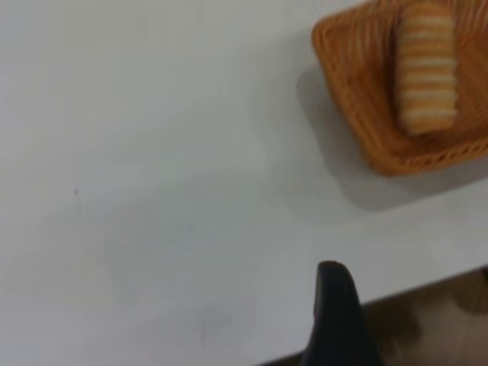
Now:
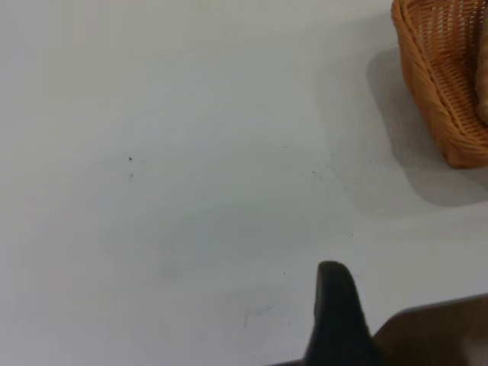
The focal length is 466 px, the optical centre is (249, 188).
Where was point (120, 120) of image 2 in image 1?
[63, 152]
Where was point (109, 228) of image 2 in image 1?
[64, 263]
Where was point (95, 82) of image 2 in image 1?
[33, 115]
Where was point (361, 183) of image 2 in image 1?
[300, 196]
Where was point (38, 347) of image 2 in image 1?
out of view
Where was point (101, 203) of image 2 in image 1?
[53, 239]
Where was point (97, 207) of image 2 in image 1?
[50, 243]
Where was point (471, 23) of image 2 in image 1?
[387, 39]
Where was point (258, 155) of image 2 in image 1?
[202, 178]
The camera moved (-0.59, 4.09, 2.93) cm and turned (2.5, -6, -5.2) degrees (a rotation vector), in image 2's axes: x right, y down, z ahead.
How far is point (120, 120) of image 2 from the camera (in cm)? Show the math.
Match in image 1: (63, 152)
Lens distortion: small
Corrected for the turn = (63, 152) rotated by (-2.5, 6, 5.2) degrees = (121, 159)
Parallax in y = 159 − 120 = 39 px
Pixels from centre = 159 − 188 = -29 px
Depth = (focal length × move down − pixels from centre × move ahead) / parallax = (466 × 4.09 − (-29) × 2.93) / 39 = (1905.94 − (-84.97)) / 39 = 1990.91 / 39 = 51.0 cm
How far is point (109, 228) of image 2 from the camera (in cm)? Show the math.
Match in image 1: (64, 263)
Lens distortion: small
Corrected for the turn = (64, 263) rotated by (-2.5, 6, 5.2) degrees = (111, 266)
Parallax in y = 266 − 228 = 38 px
Pixels from centre = 266 − 188 = 78 px
Depth = (focal length × move down − pixels from centre × move ahead) / parallax = (466 × 4.09 − 78 × 2.93) / 38 = (1905.94 − 228.54) / 38 = 1677.4 / 38 = 44.1 cm
